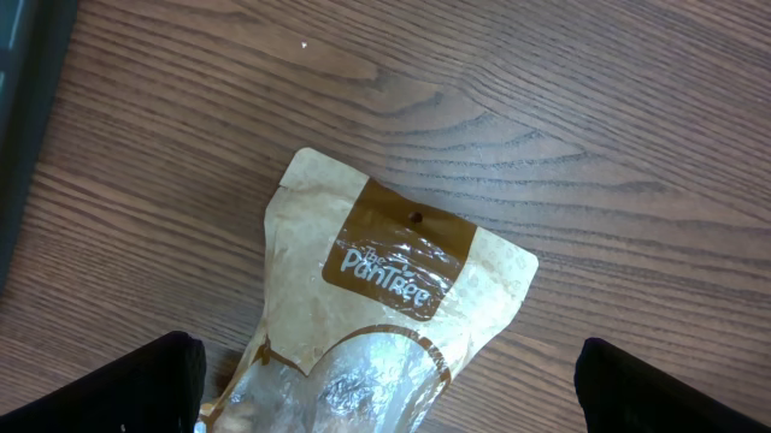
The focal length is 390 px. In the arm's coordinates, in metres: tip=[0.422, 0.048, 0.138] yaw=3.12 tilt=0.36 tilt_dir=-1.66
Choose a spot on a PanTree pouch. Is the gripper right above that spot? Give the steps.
PanTree pouch: pixel (398, 284)
Going straight down, the gripper lands at: (380, 258)
Offset right in the picture ≈ 0.010 m
Offset up in the picture ≈ -0.015 m
Picture right, in the arm's axes = (cos(yaw), sin(yaw)) = (cos(3.12), sin(3.12)) = (-1.000, 0.022)
Picture up, in the arm's axes = (-sin(yaw), cos(yaw)) = (-0.022, -1.000)
Move = offset right · picture right + offset up · picture up = 0.010 · (-1.000, 0.022) + (-0.015) · (-0.022, -1.000) = (-0.010, 0.015) m
New position = tip + move = (0.422, 0.048) + (-0.010, 0.015) = (0.412, 0.063) m
Distance to move = √((-0.010)² + 0.015²) = 0.018 m
Lined up (within 0.02 m)? 0.018 < 0.02, so yes
